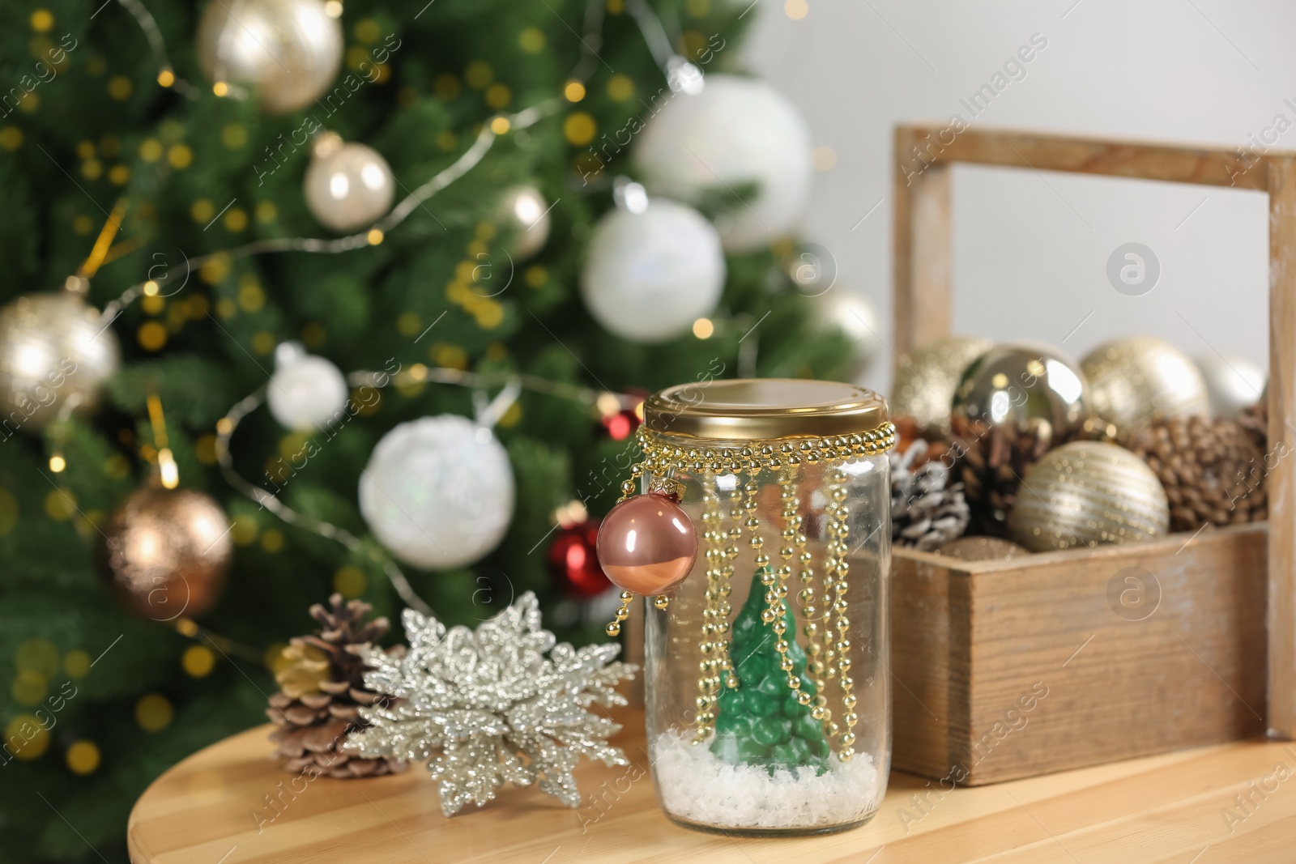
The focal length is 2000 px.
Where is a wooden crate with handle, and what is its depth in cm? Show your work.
Position in the image: (1067, 608)
Edges: (1088, 142), (1093, 763)
Size in pixels = √((1093 − 1088)² + (763 − 142)²) = 621 px
True size ≈ 24.4 cm
Depth = focal length × true size ÷ size in pixels = 2000 × 24.4 ÷ 621 = 78.6 cm
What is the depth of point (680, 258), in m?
1.140
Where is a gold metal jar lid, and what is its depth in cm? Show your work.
Position in the image: (764, 410)
Edges: (645, 410), (885, 407)
Size in pixels = √((885 − 645)² + (410 − 407)²) = 240 px
True size ≈ 8.4 cm
Depth = focal length × true size ÷ size in pixels = 2000 × 8.4 ÷ 240 = 70.0 cm
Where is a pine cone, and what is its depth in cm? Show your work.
Position in the image: (327, 695)
Edges: (317, 771), (338, 595)
Size in pixels = √((338 − 317)² + (771 − 595)²) = 177 px
True size ≈ 7.0 cm
Depth = focal length × true size ÷ size in pixels = 2000 × 7.0 ÷ 177 = 79.1 cm
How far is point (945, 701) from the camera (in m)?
0.764
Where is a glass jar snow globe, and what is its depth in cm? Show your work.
Position in the image: (764, 602)
Edges: (756, 380), (771, 835)
Size in pixels = √((771 − 756)² + (835 − 380)²) = 455 px
True size ≈ 16.1 cm
Depth = focal length × true size ÷ size in pixels = 2000 × 16.1 ÷ 455 = 70.8 cm
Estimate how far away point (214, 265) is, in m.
1.059
